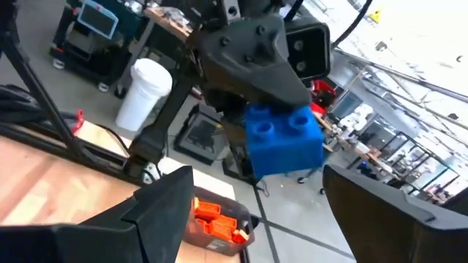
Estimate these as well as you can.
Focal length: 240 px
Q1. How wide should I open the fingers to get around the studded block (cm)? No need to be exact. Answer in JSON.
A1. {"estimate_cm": 3}

